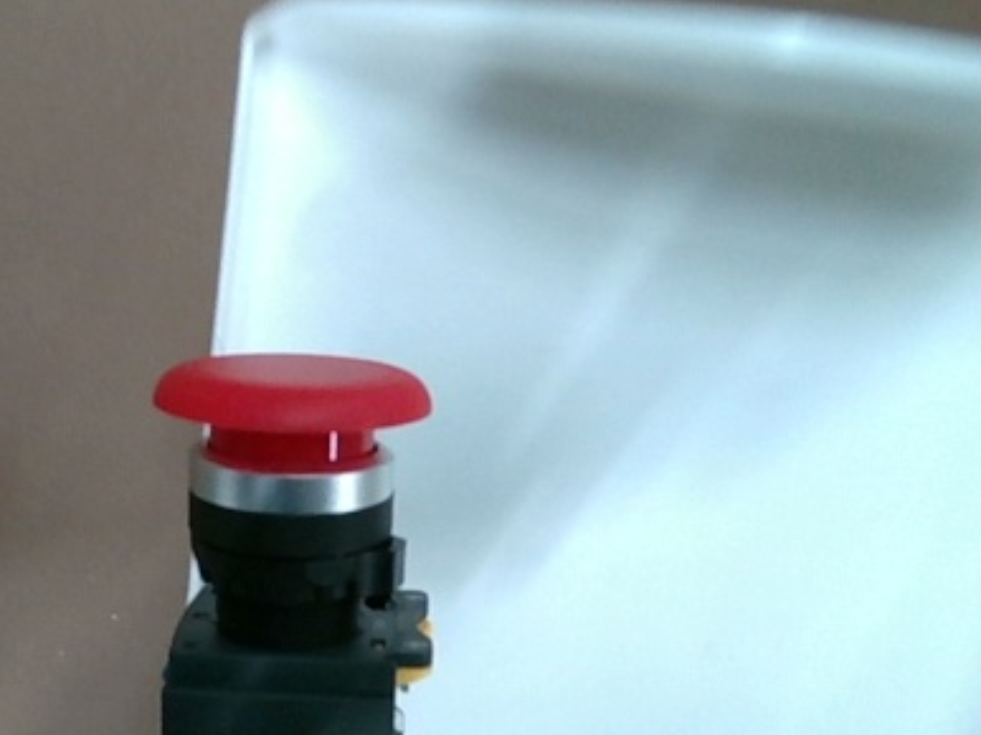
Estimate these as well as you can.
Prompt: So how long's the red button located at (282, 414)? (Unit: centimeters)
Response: 3.7 centimeters

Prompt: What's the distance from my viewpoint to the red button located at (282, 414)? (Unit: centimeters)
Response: 13.2 centimeters

